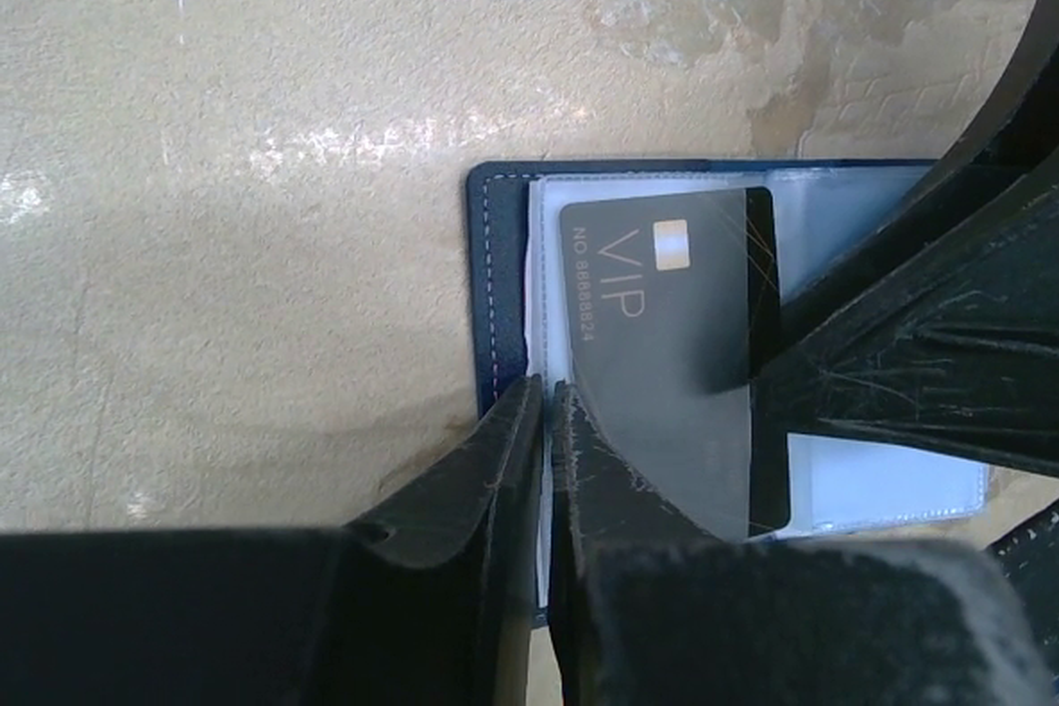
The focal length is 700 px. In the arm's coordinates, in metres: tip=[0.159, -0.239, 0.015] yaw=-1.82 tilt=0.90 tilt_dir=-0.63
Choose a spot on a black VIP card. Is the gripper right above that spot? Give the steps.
Black VIP card: at (669, 276)
Going straight down, the gripper lands at: (534, 392)
Offset right in the image ≈ 0.028 m
Offset up in the image ≈ 0.026 m
Image right, in the arm's axes = (cos(yaw), sin(yaw)) = (cos(-1.82), sin(-1.82)) = (-0.247, -0.969)
Image up, in the arm's axes = (-sin(yaw), cos(yaw)) = (0.969, -0.247)
Move = offset right × image right + offset up × image up = 0.028 × (-0.247, -0.969) + 0.026 × (0.969, -0.247) = (0.018, -0.034) m
New position = tip + move = (0.159, -0.239) + (0.018, -0.034) = (0.177, -0.273) m
Distance to move = √(0.018² + (-0.034)²) = 0.038 m
Lined up (within 0.02 m)? 0.038 ≥ 0.02, so no
